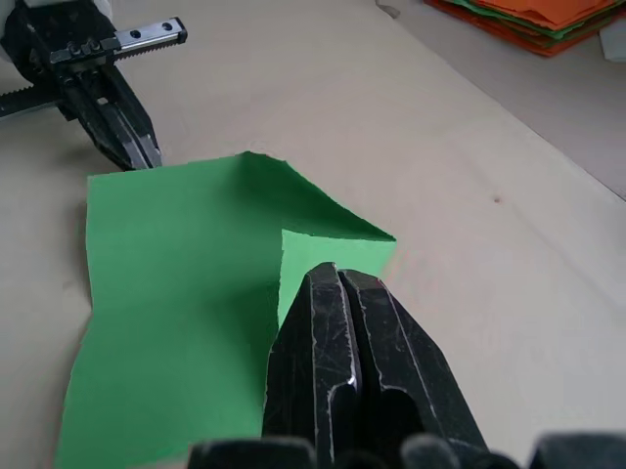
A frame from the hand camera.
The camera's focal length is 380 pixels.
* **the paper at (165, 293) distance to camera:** 17.4 centimeters.
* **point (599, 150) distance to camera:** 22.2 centimeters.
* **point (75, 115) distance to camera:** 20.0 centimeters.
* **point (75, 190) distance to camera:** 20.5 centimeters.
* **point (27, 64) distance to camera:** 20.0 centimeters.
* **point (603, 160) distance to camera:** 21.8 centimeters.
